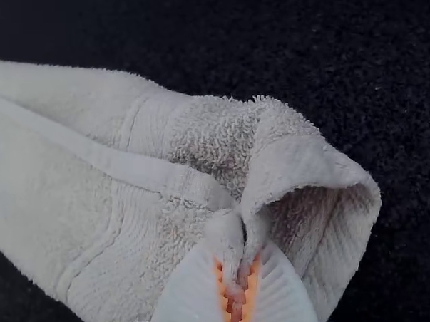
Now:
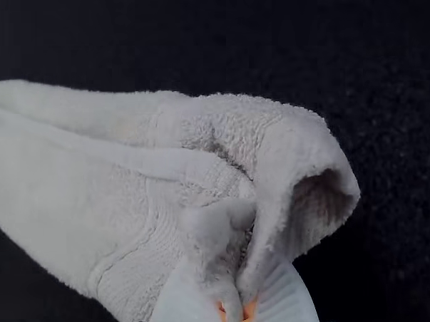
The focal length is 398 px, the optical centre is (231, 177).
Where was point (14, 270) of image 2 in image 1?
out of view
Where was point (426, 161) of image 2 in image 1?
[406, 93]
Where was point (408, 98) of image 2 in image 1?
[382, 29]
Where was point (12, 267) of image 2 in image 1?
out of view
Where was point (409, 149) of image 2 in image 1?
[385, 82]
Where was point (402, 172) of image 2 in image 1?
[378, 106]
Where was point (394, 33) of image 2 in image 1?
out of view
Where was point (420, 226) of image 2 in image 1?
[403, 167]
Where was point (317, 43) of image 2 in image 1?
out of view
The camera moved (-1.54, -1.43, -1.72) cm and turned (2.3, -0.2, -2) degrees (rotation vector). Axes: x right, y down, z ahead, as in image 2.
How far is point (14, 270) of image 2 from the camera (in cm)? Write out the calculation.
Match in image 1: out of view, so can't triangulate
Depth by eye ≈ 21.9 cm
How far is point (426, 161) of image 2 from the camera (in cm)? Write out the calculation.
Match in image 1: (406, 93)
Lens distortion: too large to triangulate
Depth by eye ≈ 13.1 cm
